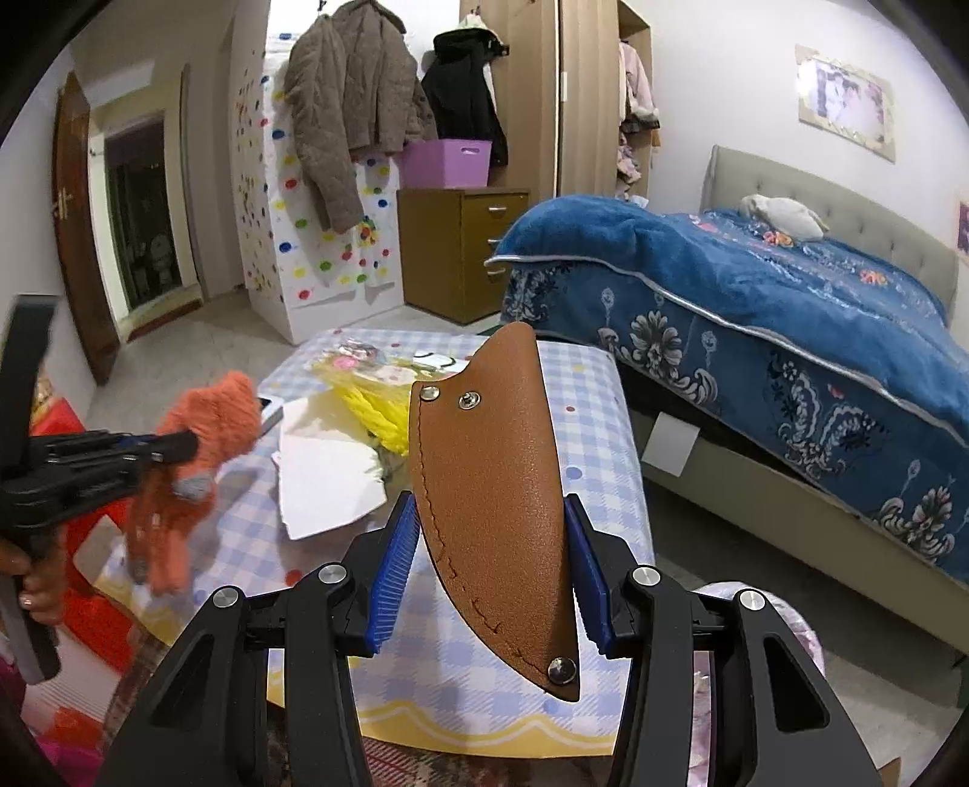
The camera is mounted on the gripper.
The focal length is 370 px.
### Edge to edge, how wide is the brown leather sheath?
1.7 inches

### Compute the norm of the vector from the brown leather sheath at (491, 485) to the blue bed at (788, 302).
20.7 inches

### I want the one farther from the camera, the brown leather sheath or the blue bed.
The blue bed

